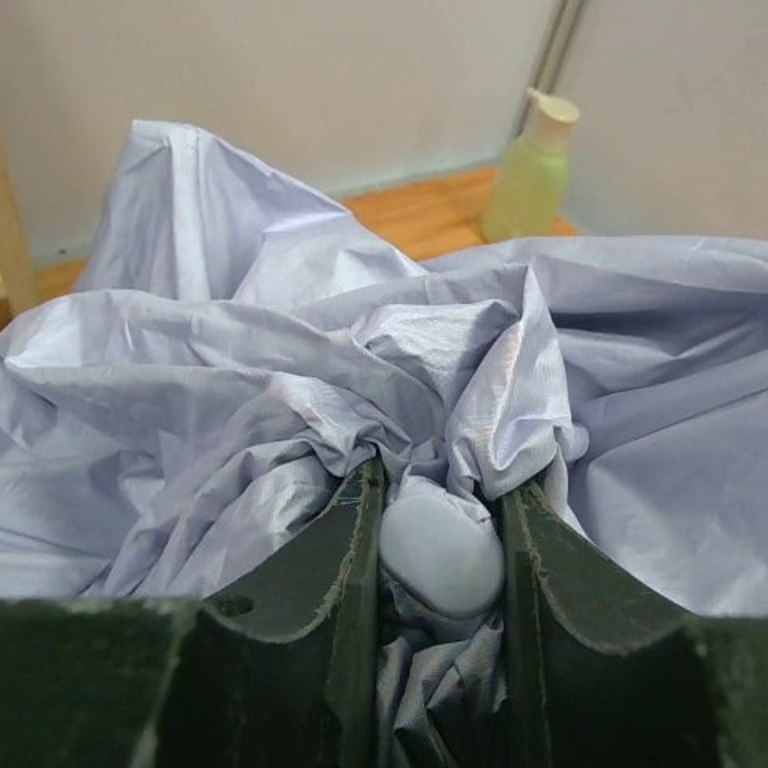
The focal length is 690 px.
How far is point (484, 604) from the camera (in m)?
0.10
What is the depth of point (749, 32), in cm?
72.7
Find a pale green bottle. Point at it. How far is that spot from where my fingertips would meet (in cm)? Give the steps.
Where the fingertips would meet: pixel (446, 471), depth ≈ 14.9 cm
Pale green bottle: pixel (532, 175), depth ≈ 77.7 cm
Ahead = object depth - fingertip depth = 77.7 - 14.9 = 62.8 cm
Right of the fingertips ≈ 9.0 cm
Down from the fingertips ≈ -26.0 cm
Straight-line distance = sqrt(ahead^2 + right^2 + down^2) = sqrt(62.8^2 + 9.0^2 + (-26.0)^2) = 68.6 cm
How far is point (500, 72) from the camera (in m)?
0.90
